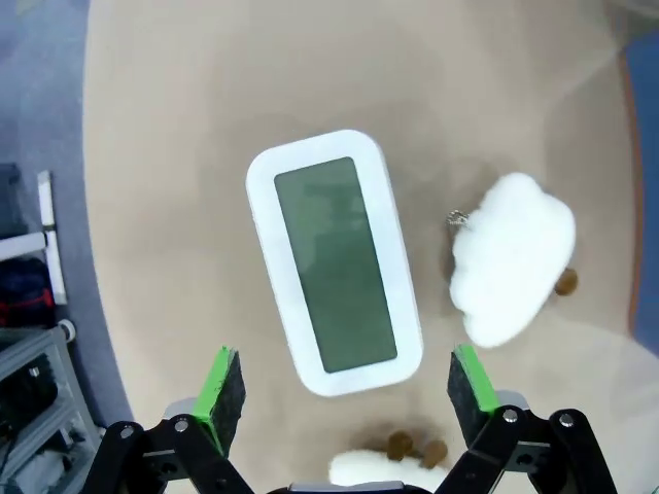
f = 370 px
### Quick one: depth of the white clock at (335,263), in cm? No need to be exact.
Estimated at 19 centimetres.

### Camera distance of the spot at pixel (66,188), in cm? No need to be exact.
About 107 centimetres from the camera.

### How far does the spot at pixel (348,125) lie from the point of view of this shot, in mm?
I'd say 219 millimetres.

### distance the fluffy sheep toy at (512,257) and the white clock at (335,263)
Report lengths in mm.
Somewhere around 98 millimetres.

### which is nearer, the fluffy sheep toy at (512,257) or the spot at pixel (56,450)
The fluffy sheep toy at (512,257), by the look of it.

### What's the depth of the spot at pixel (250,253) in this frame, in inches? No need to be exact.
I'd estimate 9 inches.

